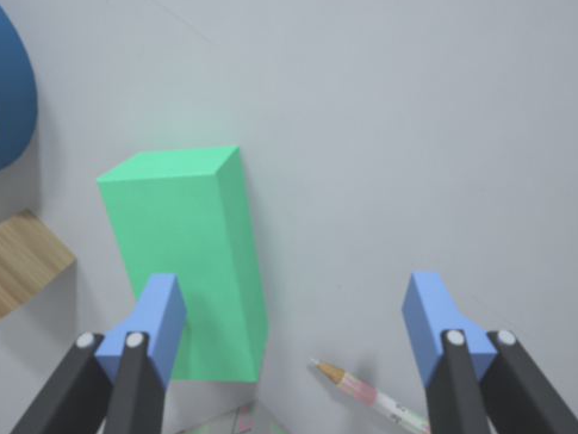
Prompt: Tell me how far into the scene the box near (198, 243) sits, measured from the camera. Round it. Spell it out.
Response: Fifteen centimetres.

Prompt: From where the camera sits, does the block near (2, 268) lie nearer than the pencil near (375, 400)? Write 1 for yes and 0 for no.
Response: 1

Prompt: Can you tell how far the spot at pixel (397, 394) is from the camera? Round it. Spell it out.
Response: Twenty-two centimetres.

Prompt: Would you say the spot at pixel (321, 43) lies more than 8 centimetres from where the camera is? Write 1 for yes and 0 for no.
Response: 1

Prompt: I'd like the distance from the camera to the spot at pixel (51, 47). Round it. Spell it out.
Response: Fifteen centimetres.

Prompt: The spot at pixel (130, 265) is how far from the camera? Round it. Spell it out.
Response: Sixteen centimetres.

Prompt: Any idea how far the box near (198, 243) is from the pencil near (375, 400)? Round it. Spell it out.
Response: Fourteen centimetres.

